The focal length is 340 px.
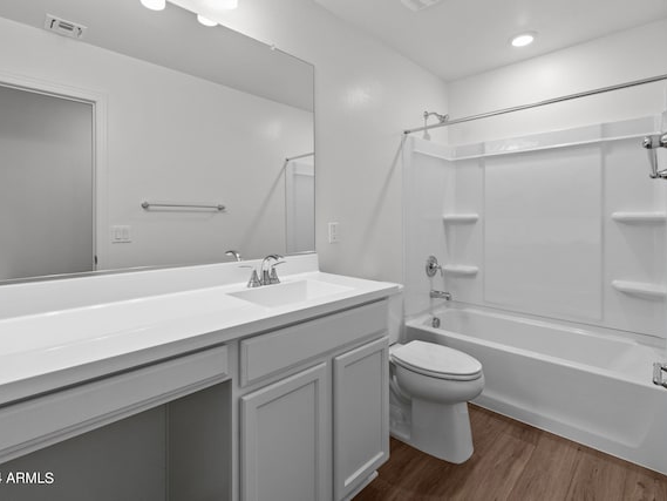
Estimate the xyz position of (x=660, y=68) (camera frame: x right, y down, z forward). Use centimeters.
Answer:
(200, -111, 203)

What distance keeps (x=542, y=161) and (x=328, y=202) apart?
1638 millimetres

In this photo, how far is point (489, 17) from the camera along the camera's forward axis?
2015mm

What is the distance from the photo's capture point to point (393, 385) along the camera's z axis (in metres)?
2.01

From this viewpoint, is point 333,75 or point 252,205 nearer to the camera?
point 252,205

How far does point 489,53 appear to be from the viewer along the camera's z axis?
8.01 ft

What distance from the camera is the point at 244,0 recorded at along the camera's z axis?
159 cm

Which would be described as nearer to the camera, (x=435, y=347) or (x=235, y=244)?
(x=235, y=244)

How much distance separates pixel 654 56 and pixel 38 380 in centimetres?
321

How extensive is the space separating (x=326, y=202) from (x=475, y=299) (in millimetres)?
1621

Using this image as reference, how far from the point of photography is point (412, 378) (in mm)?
1782

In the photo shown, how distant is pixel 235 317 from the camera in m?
1.01

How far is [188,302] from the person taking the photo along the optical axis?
4.11ft

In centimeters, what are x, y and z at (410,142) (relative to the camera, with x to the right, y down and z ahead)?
(56, -78, 246)

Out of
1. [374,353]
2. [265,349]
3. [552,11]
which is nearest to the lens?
[265,349]

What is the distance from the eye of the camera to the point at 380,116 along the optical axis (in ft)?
7.45

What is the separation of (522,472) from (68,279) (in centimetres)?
206

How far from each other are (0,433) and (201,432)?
1.90 feet

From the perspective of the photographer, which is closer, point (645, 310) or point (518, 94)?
point (645, 310)

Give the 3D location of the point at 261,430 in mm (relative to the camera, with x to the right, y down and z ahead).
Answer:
(-214, 539, 1039)

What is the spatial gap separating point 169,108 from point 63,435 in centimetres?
114

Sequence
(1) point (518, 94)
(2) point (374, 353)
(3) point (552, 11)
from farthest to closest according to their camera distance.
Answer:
(1) point (518, 94) > (3) point (552, 11) > (2) point (374, 353)

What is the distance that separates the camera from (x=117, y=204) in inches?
49.7
